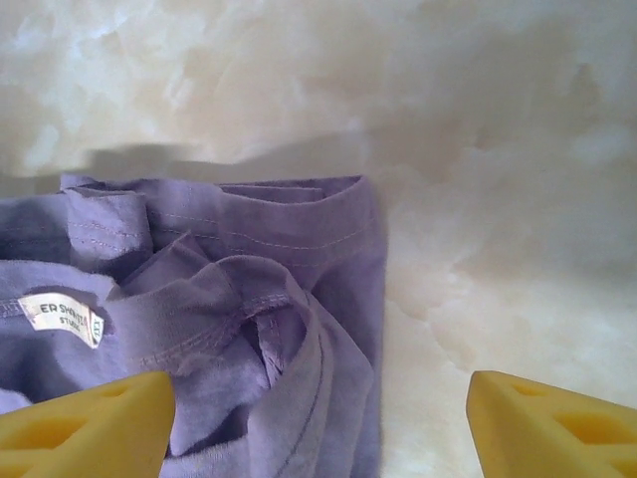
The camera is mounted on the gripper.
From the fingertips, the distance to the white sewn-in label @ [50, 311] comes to 125 mm.
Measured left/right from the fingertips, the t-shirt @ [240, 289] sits 28 mm left.
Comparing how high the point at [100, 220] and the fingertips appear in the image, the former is higher.
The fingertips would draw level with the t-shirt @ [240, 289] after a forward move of 48 mm.
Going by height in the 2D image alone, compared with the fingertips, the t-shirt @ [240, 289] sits higher.
